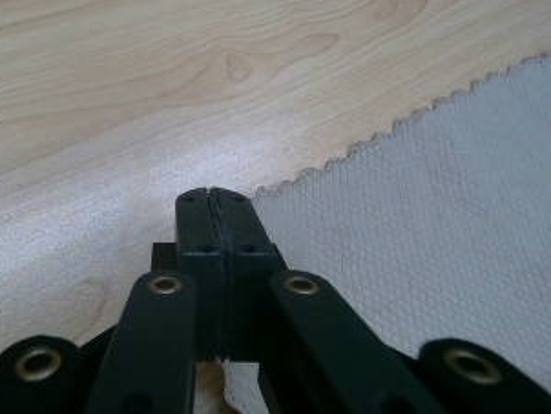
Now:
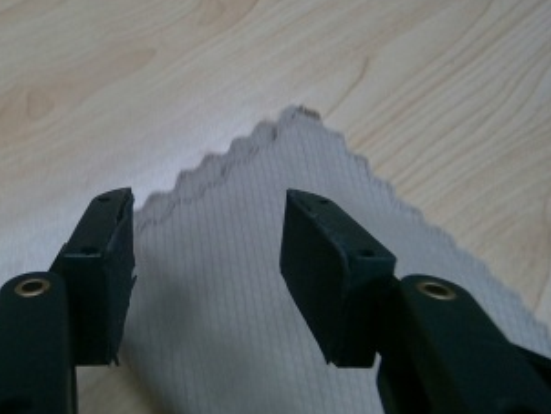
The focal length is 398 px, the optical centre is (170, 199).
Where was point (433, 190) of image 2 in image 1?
out of view
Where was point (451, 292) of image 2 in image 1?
on the gripper
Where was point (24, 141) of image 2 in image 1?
[228, 101]
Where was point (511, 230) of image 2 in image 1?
out of view
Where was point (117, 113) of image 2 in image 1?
[311, 89]
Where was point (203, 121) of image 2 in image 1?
[388, 109]
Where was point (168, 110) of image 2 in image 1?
[356, 94]
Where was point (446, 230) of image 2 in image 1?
out of view
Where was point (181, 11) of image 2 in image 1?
[358, 2]
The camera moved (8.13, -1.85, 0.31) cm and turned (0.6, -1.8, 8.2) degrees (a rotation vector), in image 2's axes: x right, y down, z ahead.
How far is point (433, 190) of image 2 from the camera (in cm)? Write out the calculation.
Same point in image 1: out of view, so can't triangulate
Depth ≈ 16.2 cm
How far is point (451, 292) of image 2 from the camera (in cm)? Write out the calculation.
Same point in image 1: it moves with the camera, so can't triangulate
Depth ≈ 6.6 cm
